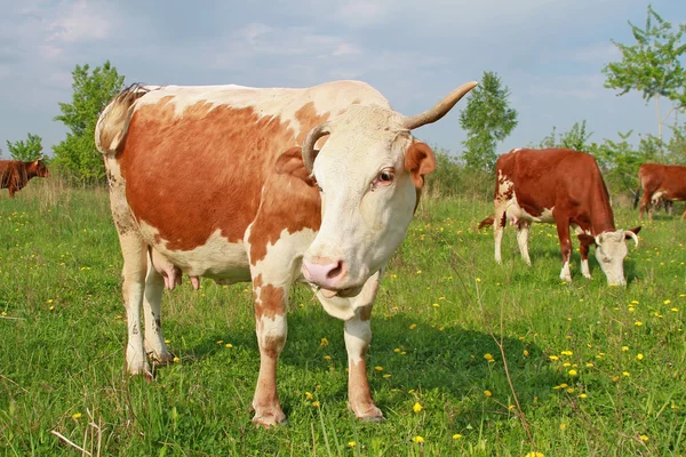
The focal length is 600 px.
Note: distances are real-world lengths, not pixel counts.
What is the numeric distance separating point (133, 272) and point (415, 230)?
717 centimetres

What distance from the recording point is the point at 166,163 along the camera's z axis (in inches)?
177

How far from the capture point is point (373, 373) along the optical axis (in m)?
4.71

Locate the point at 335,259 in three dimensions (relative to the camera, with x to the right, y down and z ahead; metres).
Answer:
(-0.04, 0.15, 2.83)

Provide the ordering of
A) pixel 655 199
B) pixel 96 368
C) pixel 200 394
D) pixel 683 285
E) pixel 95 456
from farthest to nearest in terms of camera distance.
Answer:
pixel 655 199
pixel 683 285
pixel 96 368
pixel 200 394
pixel 95 456

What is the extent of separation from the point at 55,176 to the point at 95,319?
35.4ft

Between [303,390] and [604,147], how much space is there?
29.4 metres

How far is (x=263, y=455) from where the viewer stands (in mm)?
3266

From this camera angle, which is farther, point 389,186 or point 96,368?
point 96,368

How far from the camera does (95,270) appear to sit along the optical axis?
25.7 feet

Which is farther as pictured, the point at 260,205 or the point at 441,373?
the point at 441,373

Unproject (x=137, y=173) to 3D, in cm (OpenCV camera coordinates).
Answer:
(-162, -44, 471)

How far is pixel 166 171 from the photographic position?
4.47 metres

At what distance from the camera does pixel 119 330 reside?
5480mm

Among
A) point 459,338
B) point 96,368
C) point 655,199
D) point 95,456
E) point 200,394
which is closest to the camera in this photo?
point 95,456

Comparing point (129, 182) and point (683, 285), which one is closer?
point (129, 182)

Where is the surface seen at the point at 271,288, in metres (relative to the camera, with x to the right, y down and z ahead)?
(-0.45, 0.38, 3.73)

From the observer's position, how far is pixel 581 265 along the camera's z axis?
9742mm

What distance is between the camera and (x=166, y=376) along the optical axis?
453cm

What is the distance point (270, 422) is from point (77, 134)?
125 ft

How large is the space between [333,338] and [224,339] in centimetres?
99

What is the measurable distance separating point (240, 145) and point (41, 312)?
3221 millimetres

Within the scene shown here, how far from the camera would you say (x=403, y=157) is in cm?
325
